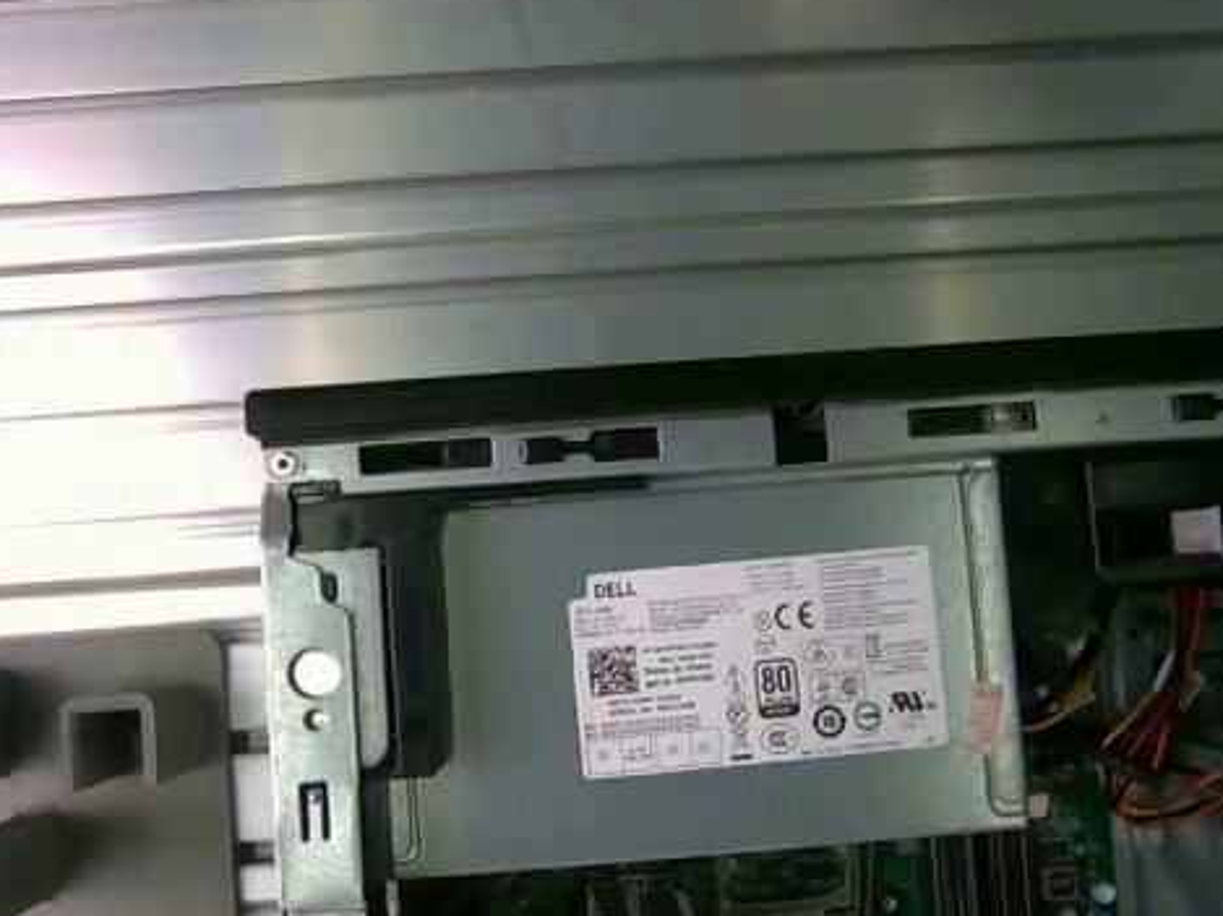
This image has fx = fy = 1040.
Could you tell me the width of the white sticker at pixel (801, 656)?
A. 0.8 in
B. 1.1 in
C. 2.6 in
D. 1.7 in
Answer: D
